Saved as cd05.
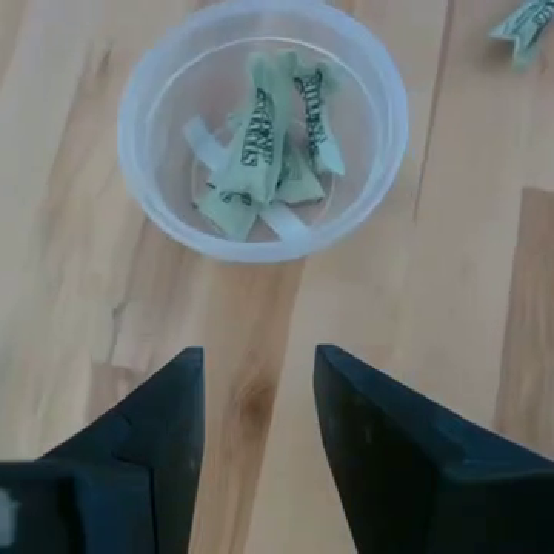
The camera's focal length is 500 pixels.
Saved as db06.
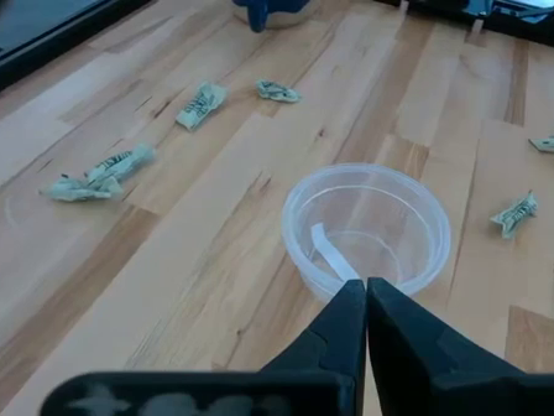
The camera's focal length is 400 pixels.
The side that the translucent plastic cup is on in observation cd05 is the left.
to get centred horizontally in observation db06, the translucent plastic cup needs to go left.
